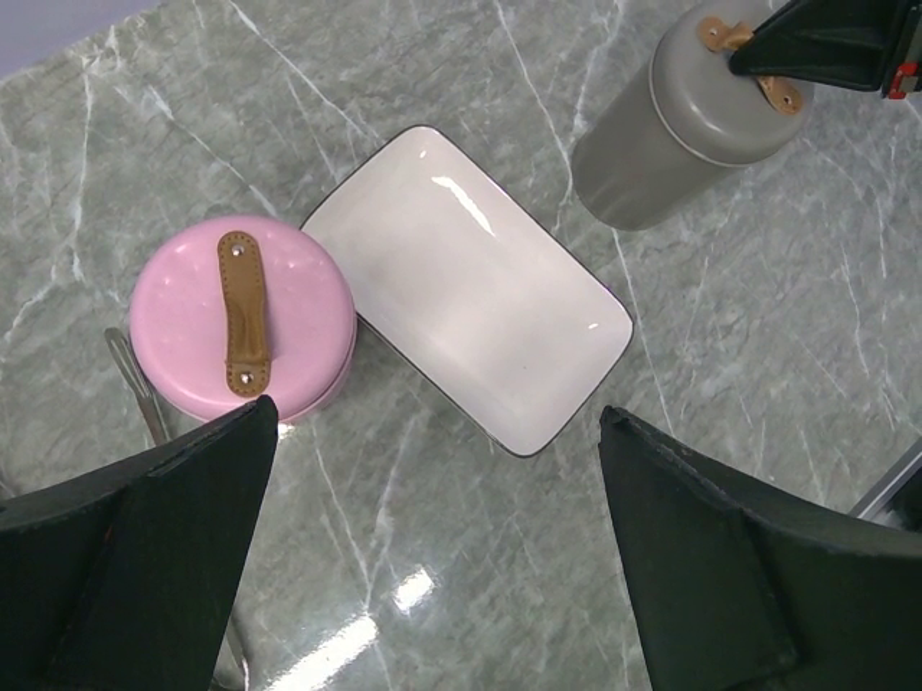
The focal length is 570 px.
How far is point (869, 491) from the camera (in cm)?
51.8
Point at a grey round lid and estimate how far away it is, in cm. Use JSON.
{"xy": [718, 111], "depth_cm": 34.2}
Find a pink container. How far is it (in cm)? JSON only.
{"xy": [177, 320], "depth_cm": 26.6}
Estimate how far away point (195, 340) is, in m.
0.27
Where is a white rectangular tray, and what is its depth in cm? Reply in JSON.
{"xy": [453, 272], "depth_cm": 45.1}
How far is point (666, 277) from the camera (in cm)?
50.5
